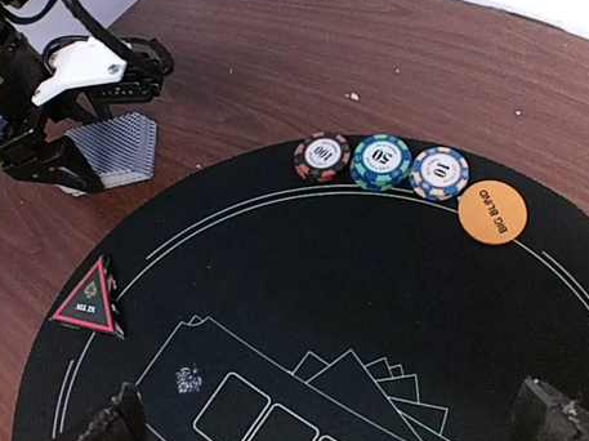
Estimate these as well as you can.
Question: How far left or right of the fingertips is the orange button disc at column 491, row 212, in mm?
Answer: 111 mm to the right

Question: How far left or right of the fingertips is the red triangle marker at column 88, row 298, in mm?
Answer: 177 mm to the left

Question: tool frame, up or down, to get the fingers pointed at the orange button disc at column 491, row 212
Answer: down

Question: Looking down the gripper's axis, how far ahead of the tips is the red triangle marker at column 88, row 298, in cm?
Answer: 16.2 cm

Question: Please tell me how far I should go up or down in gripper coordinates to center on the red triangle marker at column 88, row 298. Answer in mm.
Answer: 104 mm down

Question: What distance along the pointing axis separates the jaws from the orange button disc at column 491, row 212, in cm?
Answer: 19.0 cm

